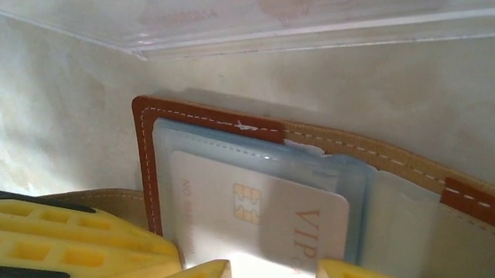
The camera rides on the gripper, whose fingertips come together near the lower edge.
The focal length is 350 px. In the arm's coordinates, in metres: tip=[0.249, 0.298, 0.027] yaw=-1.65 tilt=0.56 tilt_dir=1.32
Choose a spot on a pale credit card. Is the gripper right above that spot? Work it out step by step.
Pale credit card: at (256, 211)
Spot straight below the gripper: (286, 264)
Error right in the picture ≈ -0.010 m
Error up in the picture ≈ 0.014 m
Picture right, in the arm's axes = (cos(yaw), sin(yaw)) = (cos(-1.65), sin(-1.65)) = (-0.079, -0.997)
Picture up, in the arm's axes = (-sin(yaw), cos(yaw)) = (0.997, -0.079)
Move = error right · picture right + error up · picture up = -0.010 · (-0.079, -0.997) + 0.014 · (0.997, -0.079) = (0.015, 0.009) m
Target = tip + move = (0.249, 0.298) + (0.015, 0.009) = (0.264, 0.307) m
Distance to move = √(0.015² + 0.009²) = 0.017 m
Lined up (within 0.02 m)? 0.017 < 0.02, so yes
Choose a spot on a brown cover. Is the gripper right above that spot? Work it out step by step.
Brown cover: at (202, 114)
Spot straight below the gripper: (286, 264)
Error right in the picture ≈ -0.034 m
Error up in the picture ≈ 0.036 m
Picture right, in the arm's axes = (cos(yaw), sin(yaw)) = (cos(-1.65), sin(-1.65)) = (-0.079, -0.997)
Picture up, in the arm's axes = (-sin(yaw), cos(yaw)) = (0.997, -0.079)
Move = error right · picture right + error up · picture up = -0.034 · (-0.079, -0.997) + 0.036 · (0.997, -0.079) = (0.039, 0.031) m
Target = tip + move = (0.249, 0.298) + (0.039, 0.031) = (0.288, 0.329) m
Distance to move = √(0.039² + 0.031²) = 0.050 m
Lined up (within 0.02 m)? 0.050 ≥ 0.02, so no
